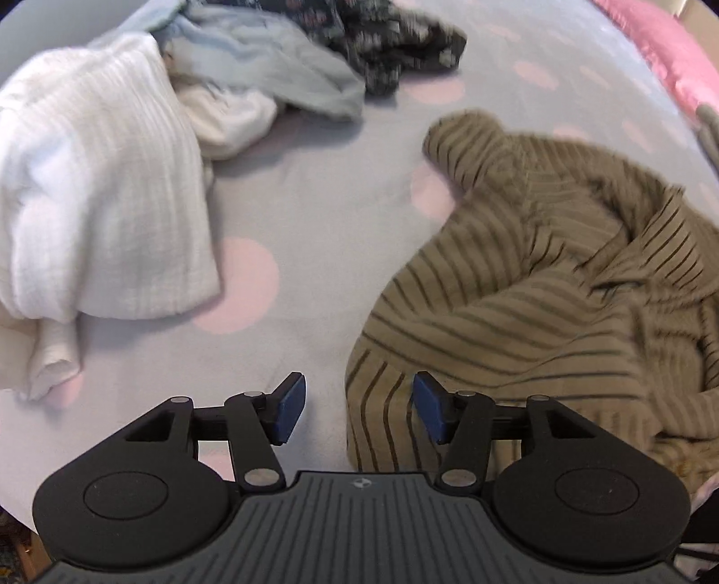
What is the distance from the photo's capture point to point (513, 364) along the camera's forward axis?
0.17 metres

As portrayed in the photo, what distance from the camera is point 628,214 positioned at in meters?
0.21

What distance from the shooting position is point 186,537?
0.04 metres

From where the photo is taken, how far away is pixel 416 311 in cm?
18.4

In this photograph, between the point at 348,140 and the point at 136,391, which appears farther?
the point at 348,140

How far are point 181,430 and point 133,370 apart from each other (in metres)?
0.17

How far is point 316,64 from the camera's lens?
0.747 feet

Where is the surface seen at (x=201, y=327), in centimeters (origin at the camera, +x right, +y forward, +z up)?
(-10.7, 20.2, -2.1)

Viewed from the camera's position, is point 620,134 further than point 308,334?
Yes

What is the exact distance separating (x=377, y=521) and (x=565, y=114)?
0.44 metres

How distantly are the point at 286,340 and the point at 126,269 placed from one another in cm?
10.9

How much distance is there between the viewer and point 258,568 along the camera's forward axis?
3.6 cm

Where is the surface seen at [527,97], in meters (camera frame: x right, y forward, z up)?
(0.194, 0.308, 0.235)

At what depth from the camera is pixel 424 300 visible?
186 mm

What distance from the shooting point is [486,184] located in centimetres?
21.2

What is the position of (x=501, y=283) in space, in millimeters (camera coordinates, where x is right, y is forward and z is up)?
(85, 193, 8)

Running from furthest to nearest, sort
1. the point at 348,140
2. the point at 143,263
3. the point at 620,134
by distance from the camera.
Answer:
the point at 620,134 > the point at 348,140 > the point at 143,263

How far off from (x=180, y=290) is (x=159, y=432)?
132 millimetres

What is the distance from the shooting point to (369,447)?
16.3cm

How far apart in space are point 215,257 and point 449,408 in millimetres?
190

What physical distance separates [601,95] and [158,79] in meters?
0.56

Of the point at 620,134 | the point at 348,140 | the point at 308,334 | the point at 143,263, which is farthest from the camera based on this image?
the point at 620,134

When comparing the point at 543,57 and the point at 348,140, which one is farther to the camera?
the point at 543,57
